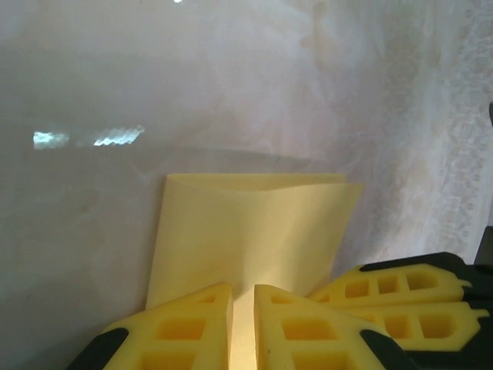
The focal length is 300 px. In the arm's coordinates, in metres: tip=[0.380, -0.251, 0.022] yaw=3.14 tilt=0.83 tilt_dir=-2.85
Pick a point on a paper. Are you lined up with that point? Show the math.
Paper: pixel (254, 223)
Where the gripper would land if lowered vertically: (231, 291)
Gap right in the image ~ 0.009 m
Gap up in the image ~ 0.020 m
Image right, in the arm's axes = (cos(yaw), sin(yaw)) = (cos(3.14), sin(3.14)) = (-1.000, 0.002)
Image up, in the arm's axes = (-sin(yaw), cos(yaw)) = (-0.002, -1.000)
Move = gap right * image right + gap up * image up = 0.009 * (-1.000, 0.002) + 0.020 * (-0.002, -1.000) = (-0.009, -0.020) m
Goal = tip + move = (0.380, -0.251) + (-0.009, -0.020) = (0.371, -0.271) m
Length of the move = sqrt((-0.009)**2 + (-0.020)**2) = 0.022 m
Lined up (within 0.02 m)? 0.022 >= 0.02, so no
